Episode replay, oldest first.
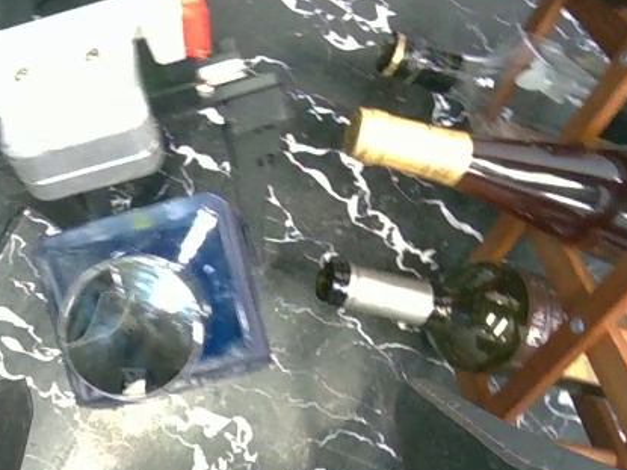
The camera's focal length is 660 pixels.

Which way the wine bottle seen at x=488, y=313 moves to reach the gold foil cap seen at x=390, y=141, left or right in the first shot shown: left.
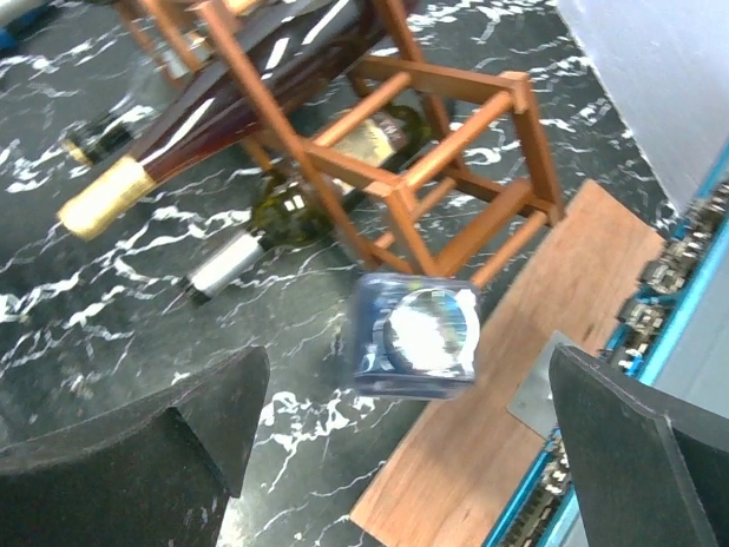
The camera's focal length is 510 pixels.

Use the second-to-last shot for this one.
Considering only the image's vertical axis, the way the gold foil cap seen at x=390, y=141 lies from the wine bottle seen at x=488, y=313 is up.
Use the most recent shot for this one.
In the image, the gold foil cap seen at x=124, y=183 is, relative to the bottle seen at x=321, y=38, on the left.
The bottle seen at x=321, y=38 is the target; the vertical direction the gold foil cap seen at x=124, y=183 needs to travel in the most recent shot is up.
